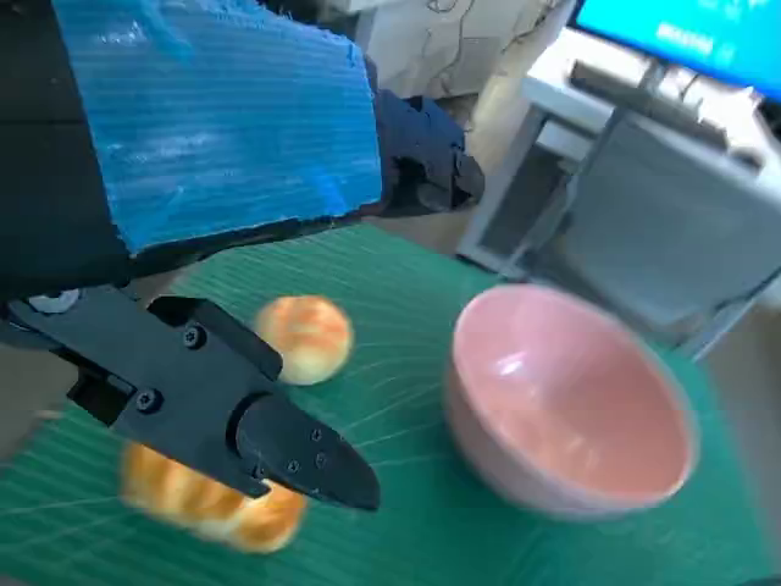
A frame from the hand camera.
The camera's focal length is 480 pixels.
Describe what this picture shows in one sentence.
A black gripper with blue tape on it hovers over a green surface holding a pink bowl and two bread-like items, with a desk, a chair and a lit screen in the background.
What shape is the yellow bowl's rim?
The bowl is pink, not yellow, and its rim is round.
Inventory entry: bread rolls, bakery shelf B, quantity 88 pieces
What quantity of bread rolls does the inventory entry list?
88 pieces
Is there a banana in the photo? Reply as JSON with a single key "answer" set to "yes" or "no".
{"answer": "no"}
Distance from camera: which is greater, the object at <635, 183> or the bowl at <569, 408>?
the object at <635, 183>
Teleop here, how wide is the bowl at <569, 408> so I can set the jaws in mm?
176 mm
